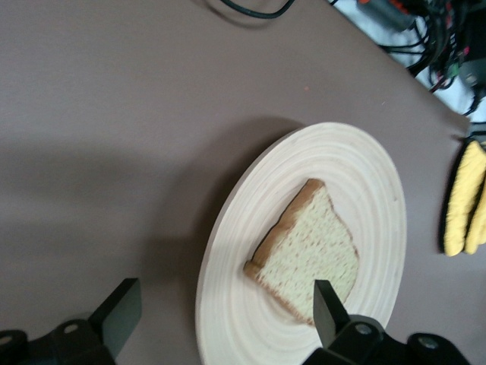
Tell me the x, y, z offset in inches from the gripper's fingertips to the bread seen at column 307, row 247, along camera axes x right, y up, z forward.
(2.8, 0.1, 5.0)
